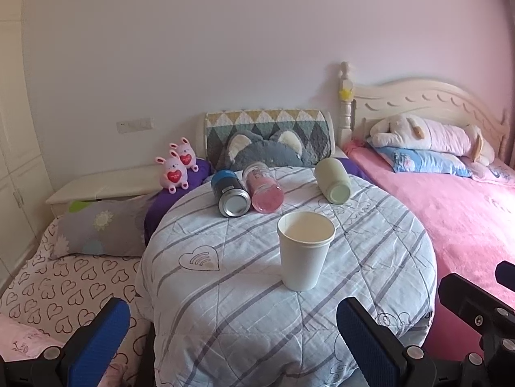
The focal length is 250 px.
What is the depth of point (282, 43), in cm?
111.8
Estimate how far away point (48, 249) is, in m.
1.190
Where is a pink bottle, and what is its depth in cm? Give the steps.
Pixel: (267, 195)
Edge pixels: (249, 194), (276, 181)
Apparent span = sqrt((276 - 249)^2 + (194 - 181)^2) = 30 px
Physical span: about 6.2 cm
Distance from the camera = focal length * physical span / apparent span = 250 * 6.2 / 30 = 51.7 cm
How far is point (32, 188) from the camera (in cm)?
151.8
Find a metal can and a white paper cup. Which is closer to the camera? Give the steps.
Metal can: at (233, 199), depth: about 48.5 cm
White paper cup: at (305, 233), depth: about 32.0 cm
Compare the depths: 32.0 < 48.5
Answer: white paper cup
